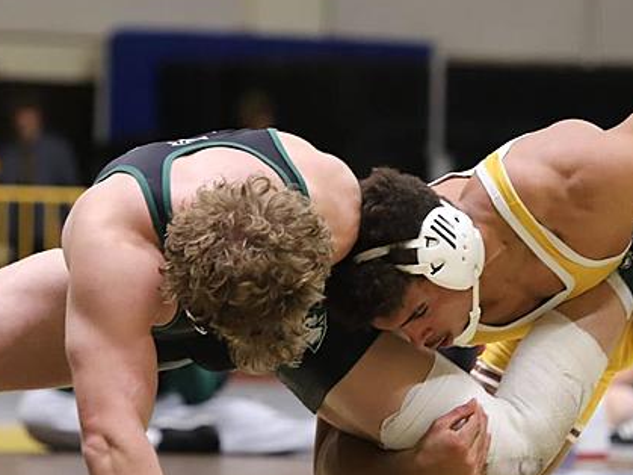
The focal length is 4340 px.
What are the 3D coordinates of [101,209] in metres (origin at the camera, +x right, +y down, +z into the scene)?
(-0.28, -0.04, 5.78)

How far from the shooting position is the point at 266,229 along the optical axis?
216 inches

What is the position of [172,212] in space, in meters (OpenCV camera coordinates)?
(-0.19, -0.03, 5.77)

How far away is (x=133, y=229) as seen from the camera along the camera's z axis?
18.9ft

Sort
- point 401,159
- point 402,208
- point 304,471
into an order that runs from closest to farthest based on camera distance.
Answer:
point 402,208 → point 304,471 → point 401,159

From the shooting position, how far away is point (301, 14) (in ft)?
87.3

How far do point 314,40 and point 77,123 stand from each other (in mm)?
1618

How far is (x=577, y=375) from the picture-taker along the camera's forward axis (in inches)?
253

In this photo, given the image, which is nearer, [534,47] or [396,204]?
[396,204]

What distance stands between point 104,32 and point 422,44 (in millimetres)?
1951

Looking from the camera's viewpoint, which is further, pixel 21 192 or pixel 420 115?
pixel 420 115

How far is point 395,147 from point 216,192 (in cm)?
2062

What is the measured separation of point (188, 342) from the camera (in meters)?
6.16

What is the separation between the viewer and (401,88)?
2641 cm

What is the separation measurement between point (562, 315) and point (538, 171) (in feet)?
0.85

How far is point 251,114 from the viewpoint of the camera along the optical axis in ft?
83.5

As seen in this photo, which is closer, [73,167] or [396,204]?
[396,204]

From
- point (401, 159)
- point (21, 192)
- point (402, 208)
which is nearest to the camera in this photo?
point (402, 208)

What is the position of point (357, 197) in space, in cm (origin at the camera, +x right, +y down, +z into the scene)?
(6, -6, 610)

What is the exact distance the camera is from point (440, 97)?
89.0ft

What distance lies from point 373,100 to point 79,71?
1.82 m

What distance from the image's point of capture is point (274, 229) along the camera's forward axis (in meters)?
5.50

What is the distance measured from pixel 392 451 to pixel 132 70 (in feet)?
64.4
